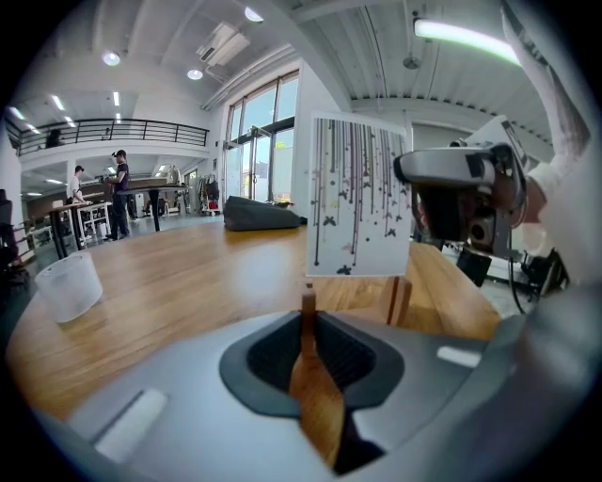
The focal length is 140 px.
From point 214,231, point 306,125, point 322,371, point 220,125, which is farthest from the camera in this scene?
point 220,125

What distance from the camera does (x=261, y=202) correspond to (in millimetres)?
557

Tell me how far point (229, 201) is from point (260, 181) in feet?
11.484

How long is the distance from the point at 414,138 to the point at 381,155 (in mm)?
3096

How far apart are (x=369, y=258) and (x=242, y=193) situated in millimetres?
4918

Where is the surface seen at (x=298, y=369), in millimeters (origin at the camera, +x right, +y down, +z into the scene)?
(-4, 105, 92)

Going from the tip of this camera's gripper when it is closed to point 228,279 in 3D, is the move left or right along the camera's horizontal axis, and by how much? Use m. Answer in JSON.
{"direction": "left", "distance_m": 0.129}

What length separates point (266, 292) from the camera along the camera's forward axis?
189 millimetres

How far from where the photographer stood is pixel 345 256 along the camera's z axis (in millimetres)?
124

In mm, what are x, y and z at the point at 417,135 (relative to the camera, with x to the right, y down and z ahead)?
(2033, -1896, 1780)

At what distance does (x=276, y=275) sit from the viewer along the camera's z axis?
0.772 feet

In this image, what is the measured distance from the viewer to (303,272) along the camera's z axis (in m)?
0.251

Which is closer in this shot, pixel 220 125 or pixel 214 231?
pixel 214 231

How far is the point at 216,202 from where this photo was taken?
175.20 inches

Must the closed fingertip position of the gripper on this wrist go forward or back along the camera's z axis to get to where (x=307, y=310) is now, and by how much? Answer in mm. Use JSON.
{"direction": "back", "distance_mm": 24}

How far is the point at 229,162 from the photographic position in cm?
408.4

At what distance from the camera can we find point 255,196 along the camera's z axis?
11.419 feet

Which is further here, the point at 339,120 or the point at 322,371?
the point at 339,120

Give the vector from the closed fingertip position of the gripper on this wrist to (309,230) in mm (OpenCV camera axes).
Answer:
(-2, -63, 13)

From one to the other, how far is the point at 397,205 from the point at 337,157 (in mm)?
73

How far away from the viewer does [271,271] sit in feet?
0.807

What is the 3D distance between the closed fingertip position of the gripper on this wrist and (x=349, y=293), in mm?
108

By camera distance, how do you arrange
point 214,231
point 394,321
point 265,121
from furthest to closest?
point 265,121 > point 214,231 > point 394,321

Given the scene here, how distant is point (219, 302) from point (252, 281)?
0.061 meters

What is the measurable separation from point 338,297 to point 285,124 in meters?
4.174

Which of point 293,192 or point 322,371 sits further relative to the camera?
point 293,192

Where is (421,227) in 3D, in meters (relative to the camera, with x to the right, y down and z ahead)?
(0.147, -0.017, 0.146)
